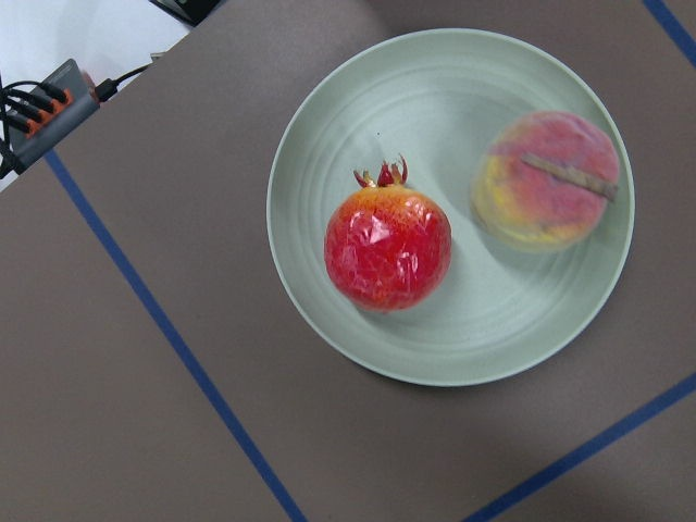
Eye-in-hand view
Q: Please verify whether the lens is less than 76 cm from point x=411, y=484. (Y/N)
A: Y
